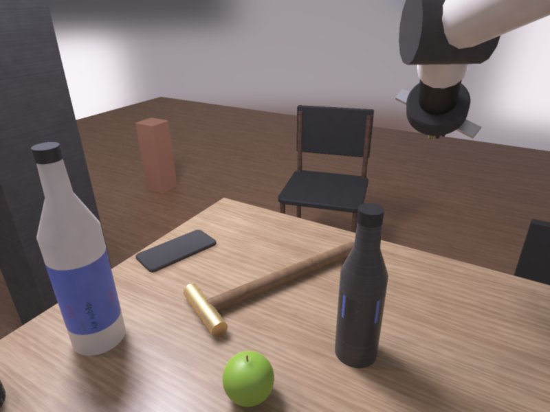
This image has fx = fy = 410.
(1) camera-to-hammer near <256, 288> minus camera-to-bottle near <76, 259>? Tell me briefly.
Solution: Just about 16.8 centimeters.
(2) What distance separates the phone near <174, 250> from the camera? Tell me briefly.
Solution: Roughly 80.6 centimeters.
(3) The spot at <363, 125> and the spot at <311, 246>: which one is nearer to the camera? Tell me briefly.
Solution: The closer one is the spot at <311, 246>.
(4) i need the depth for the spot at <419, 351>
Tell me briefly.
Solution: Its depth is about 58.2 centimeters.
